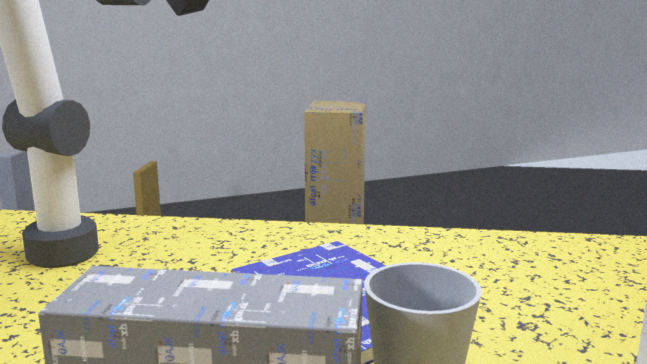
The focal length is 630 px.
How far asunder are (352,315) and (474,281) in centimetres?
10.7

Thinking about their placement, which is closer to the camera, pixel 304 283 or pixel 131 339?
pixel 131 339

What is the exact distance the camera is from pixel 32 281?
0.604 m

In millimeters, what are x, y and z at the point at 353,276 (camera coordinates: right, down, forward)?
(28, 88, 582)

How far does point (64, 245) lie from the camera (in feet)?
2.057

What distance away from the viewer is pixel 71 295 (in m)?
0.364

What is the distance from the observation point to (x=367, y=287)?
400mm

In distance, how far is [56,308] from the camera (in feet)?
1.146

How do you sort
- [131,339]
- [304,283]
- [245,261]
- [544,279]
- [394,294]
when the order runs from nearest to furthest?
[131,339] → [304,283] → [394,294] → [544,279] → [245,261]

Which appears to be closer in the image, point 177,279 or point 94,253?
point 177,279

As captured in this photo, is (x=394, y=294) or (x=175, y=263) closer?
(x=394, y=294)

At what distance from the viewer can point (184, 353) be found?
0.341 m

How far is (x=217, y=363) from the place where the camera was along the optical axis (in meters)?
0.341

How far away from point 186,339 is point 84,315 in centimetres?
5.7

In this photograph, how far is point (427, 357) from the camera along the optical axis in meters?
0.380

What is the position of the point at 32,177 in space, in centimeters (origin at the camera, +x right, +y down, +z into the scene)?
(-28.9, -0.5, 62.5)

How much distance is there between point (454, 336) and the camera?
37.9 cm

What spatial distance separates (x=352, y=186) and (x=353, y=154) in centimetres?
10.1

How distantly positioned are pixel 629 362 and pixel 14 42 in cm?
57.9

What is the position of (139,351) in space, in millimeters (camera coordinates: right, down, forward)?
(-101, 93, 344)

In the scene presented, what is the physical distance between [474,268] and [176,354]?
14.69 inches

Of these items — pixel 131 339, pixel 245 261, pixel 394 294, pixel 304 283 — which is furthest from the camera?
pixel 245 261
